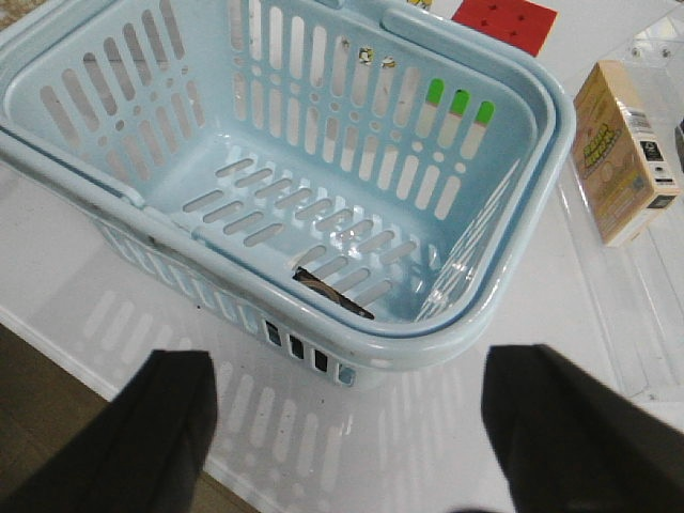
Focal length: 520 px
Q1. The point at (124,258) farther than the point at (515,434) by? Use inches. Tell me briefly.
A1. By about 13.6 inches.

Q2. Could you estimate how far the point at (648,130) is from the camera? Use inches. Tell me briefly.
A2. Roughly 17.7 inches.

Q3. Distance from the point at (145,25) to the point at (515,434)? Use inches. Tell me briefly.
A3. It's about 15.2 inches.

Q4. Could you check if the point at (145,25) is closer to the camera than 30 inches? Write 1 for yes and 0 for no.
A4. 1

